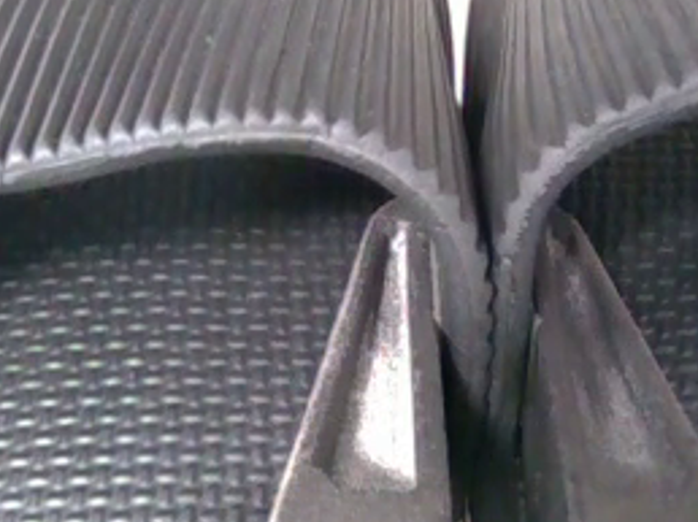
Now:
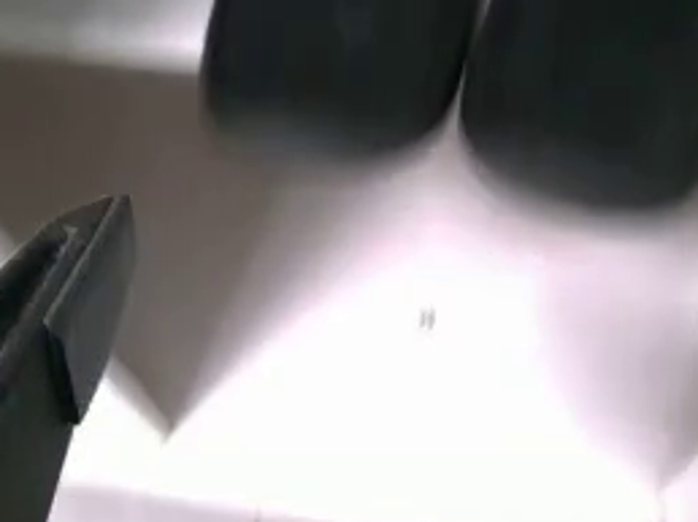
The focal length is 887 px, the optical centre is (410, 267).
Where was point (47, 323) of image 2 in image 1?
on the gripper
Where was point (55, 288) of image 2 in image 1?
on the gripper
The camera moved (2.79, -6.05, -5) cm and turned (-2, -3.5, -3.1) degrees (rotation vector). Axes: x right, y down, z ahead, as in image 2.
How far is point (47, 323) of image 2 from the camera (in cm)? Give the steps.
In image 1: it moves with the camera, so can't triangulate
Depth by eye ≈ 9.4 cm
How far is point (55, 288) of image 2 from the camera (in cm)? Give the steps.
In image 1: it moves with the camera, so can't triangulate
Depth by eye ≈ 9.9 cm
